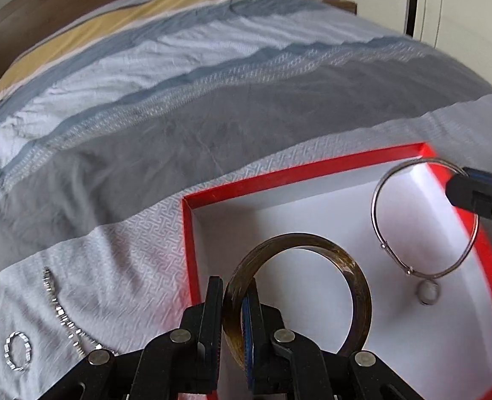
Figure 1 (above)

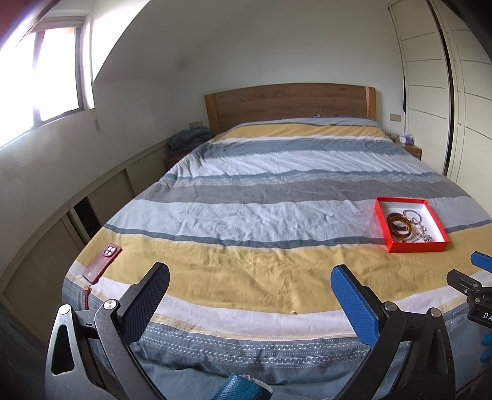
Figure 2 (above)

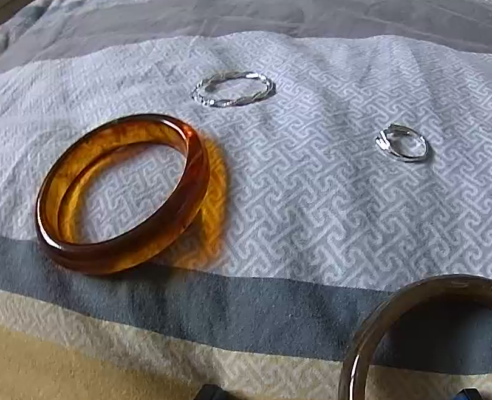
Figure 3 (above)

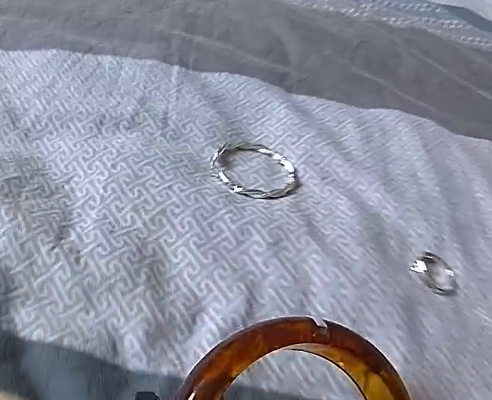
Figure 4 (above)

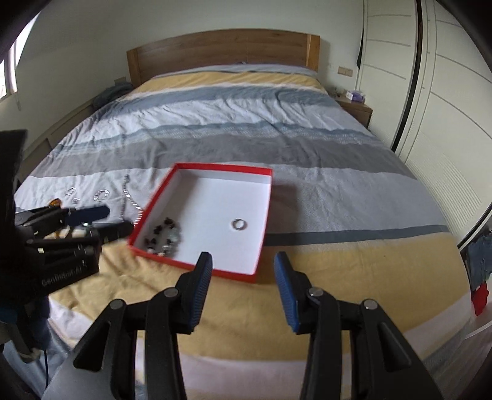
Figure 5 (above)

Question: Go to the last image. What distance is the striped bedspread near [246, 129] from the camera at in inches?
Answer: 21.9

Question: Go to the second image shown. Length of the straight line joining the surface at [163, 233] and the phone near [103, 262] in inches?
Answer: 9.0

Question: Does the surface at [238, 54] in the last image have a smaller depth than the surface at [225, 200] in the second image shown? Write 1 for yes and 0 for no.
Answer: 0

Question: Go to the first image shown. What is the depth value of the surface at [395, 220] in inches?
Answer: 7.5

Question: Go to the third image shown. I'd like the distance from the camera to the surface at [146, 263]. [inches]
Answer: 4.7

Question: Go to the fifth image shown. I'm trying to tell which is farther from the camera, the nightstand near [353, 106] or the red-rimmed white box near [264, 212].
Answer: nightstand

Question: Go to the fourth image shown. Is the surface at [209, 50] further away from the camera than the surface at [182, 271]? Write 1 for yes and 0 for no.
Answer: 1

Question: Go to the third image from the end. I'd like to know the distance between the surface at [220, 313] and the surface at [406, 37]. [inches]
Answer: 8.3

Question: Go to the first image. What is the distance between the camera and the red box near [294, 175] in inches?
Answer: 7.3

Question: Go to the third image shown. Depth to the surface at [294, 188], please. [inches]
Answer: 5.1

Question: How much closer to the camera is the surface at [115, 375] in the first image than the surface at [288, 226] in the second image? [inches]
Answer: 17.6

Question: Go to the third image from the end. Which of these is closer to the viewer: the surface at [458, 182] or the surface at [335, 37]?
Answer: surface at [458, 182]

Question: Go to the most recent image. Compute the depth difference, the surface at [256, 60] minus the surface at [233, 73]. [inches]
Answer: 6.9

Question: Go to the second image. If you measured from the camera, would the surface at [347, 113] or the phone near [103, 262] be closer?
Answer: phone near [103, 262]

